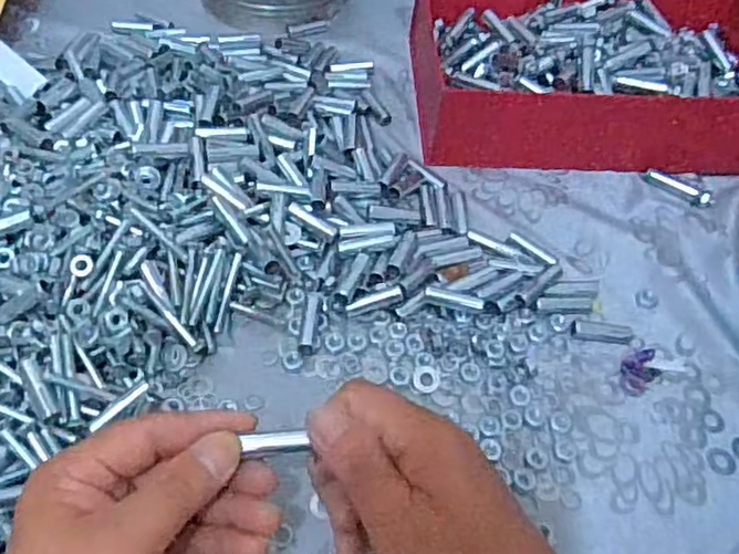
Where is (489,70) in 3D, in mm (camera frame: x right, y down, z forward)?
(98, -173, 570)

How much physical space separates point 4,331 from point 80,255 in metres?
0.059

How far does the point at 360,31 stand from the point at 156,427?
478 mm

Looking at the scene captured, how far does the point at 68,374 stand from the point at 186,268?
9.5cm

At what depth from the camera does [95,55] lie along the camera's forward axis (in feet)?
1.909

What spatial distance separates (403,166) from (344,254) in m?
0.105

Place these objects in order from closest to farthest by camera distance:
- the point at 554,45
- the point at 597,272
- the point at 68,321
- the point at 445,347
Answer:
the point at 68,321 → the point at 445,347 → the point at 597,272 → the point at 554,45

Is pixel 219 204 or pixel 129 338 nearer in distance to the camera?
pixel 129 338

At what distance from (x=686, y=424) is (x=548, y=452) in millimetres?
96

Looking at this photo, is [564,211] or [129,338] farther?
[564,211]

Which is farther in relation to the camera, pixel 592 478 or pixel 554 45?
pixel 554 45

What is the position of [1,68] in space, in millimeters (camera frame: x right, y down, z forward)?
(-310, -177, 561)

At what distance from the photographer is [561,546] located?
1.297 ft

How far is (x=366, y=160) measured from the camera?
21.01 inches

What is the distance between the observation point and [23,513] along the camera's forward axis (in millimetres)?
278

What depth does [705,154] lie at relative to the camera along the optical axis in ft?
1.875

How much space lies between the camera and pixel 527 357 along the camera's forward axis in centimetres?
45.9

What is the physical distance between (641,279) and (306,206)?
24.4 cm

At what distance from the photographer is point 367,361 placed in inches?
17.71

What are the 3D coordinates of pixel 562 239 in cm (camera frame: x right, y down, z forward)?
(14.2, -3.0, 52.4)

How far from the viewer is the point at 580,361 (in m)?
0.468

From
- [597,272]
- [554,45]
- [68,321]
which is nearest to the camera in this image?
[68,321]

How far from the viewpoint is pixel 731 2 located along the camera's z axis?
24.10 inches
